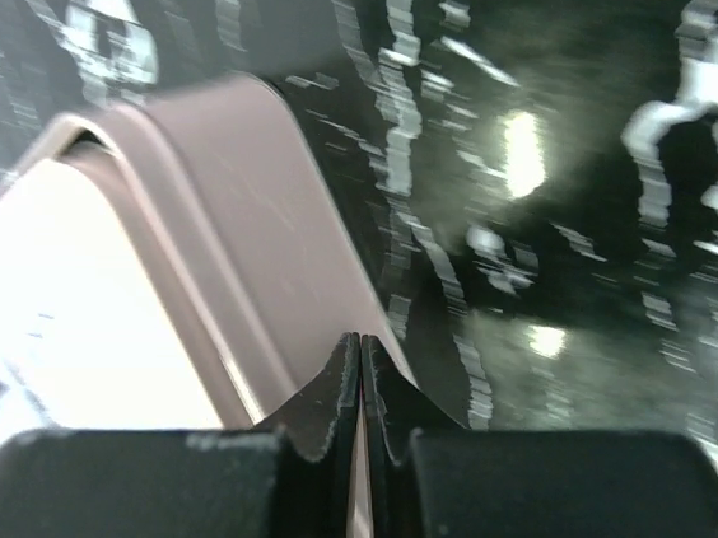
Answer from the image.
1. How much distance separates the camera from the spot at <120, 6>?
0.18 metres or so.
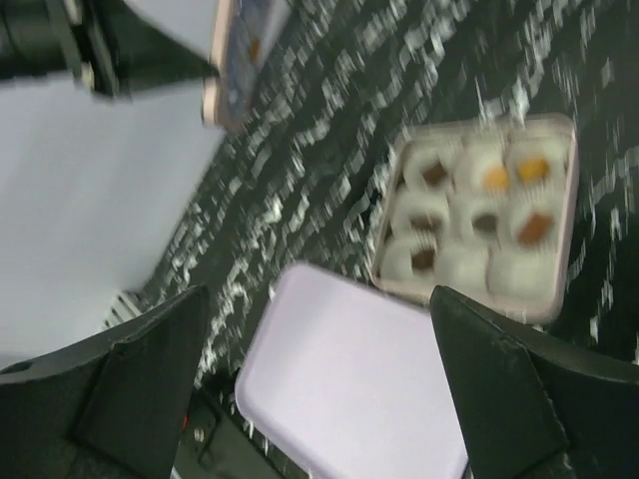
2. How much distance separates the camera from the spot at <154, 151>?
0.76 metres or so.
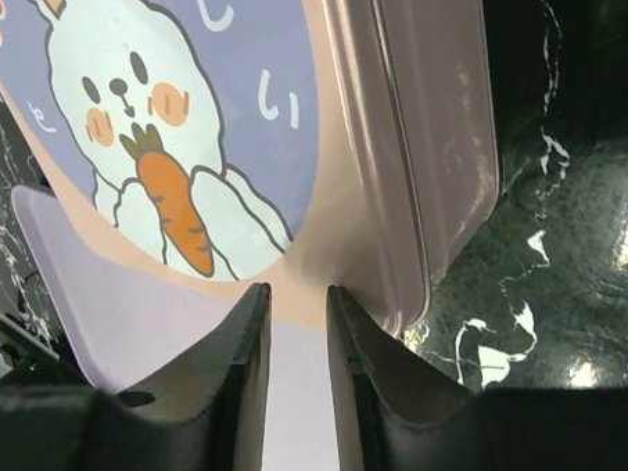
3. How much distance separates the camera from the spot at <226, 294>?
0.19 metres or so.
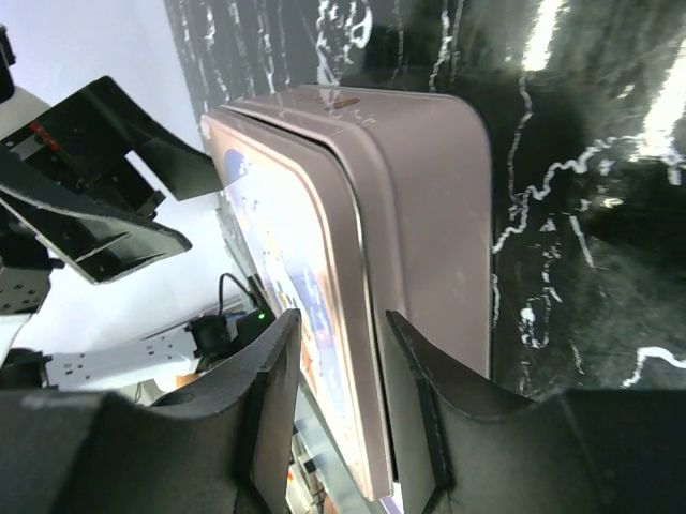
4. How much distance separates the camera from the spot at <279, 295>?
0.27 metres or so.
